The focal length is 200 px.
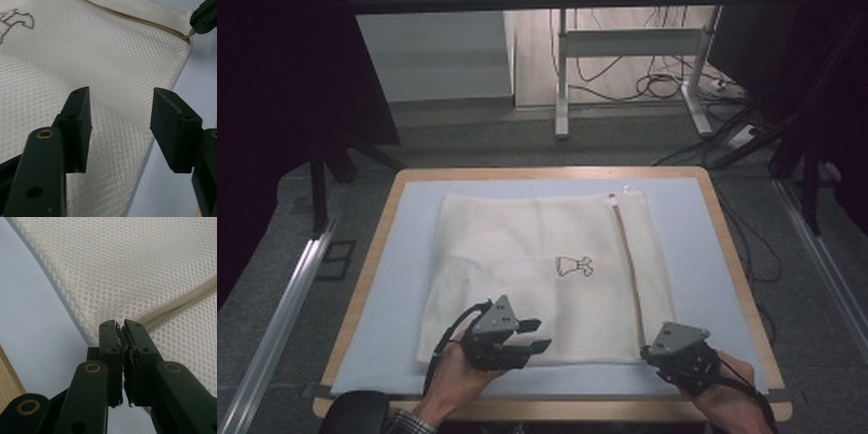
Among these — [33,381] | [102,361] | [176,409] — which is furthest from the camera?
[33,381]

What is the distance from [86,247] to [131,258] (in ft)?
0.120

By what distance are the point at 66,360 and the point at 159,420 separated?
7.5 cm

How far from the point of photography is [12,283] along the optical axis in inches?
5.32

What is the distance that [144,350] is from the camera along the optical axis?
0.254 feet

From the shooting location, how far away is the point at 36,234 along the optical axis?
0.144 meters

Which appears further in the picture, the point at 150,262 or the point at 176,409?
the point at 150,262

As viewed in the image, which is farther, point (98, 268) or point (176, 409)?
point (98, 268)

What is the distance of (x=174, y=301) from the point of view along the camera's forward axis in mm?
147

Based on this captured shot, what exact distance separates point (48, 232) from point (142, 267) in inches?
3.02

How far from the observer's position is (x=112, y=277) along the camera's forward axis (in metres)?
0.145

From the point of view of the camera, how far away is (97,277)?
0.140m

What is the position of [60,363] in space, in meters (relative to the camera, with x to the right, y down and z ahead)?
(-0.031, 0.024, 0.125)

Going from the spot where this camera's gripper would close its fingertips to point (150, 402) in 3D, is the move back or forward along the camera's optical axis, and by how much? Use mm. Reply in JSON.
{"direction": "back", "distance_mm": 35}

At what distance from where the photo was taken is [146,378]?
76mm

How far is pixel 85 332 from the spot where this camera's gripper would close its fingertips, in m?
0.020

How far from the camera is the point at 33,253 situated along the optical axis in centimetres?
14.4

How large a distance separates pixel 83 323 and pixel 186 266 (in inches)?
4.11

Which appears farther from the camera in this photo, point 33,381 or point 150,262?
point 150,262

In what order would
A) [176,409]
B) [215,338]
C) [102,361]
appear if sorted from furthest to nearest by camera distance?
1. [215,338]
2. [102,361]
3. [176,409]

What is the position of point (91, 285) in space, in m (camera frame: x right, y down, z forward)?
(-0.012, -0.027, 0.131)

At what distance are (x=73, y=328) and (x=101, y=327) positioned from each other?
0.039 meters

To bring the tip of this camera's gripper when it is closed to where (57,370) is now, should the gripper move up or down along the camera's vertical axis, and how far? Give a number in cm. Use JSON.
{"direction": "down", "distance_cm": 2.2}

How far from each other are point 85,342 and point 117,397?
5.6 cm

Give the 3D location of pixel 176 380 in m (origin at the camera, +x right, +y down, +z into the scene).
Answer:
(0.021, 0.017, 0.063)

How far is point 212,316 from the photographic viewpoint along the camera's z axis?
5.95 inches

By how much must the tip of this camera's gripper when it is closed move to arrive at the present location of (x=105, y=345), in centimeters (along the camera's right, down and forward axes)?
(-0.7, 0.2, -3.1)
